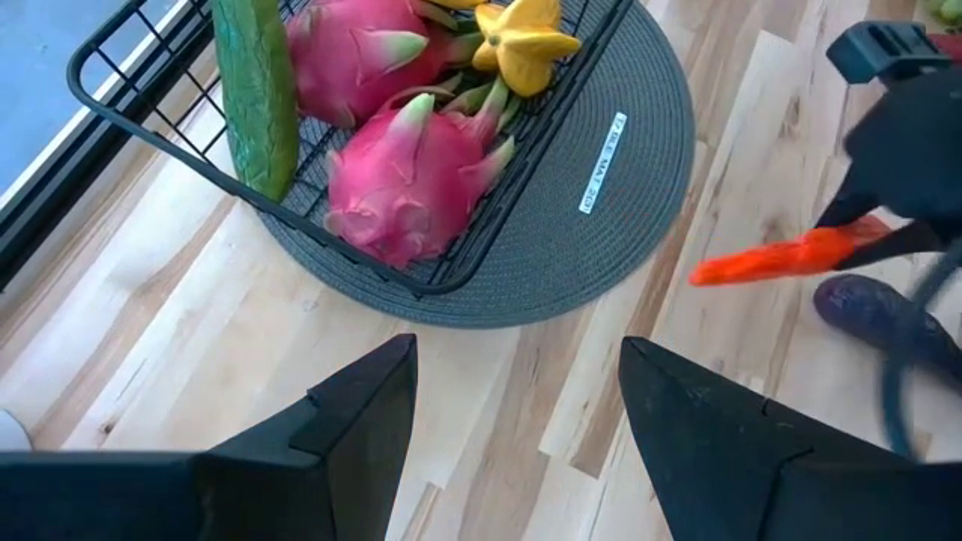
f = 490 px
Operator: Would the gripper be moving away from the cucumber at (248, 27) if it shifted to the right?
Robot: yes
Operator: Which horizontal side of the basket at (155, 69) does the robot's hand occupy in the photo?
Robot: right
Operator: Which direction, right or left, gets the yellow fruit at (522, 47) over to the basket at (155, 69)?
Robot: left
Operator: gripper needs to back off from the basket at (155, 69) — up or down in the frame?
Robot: down
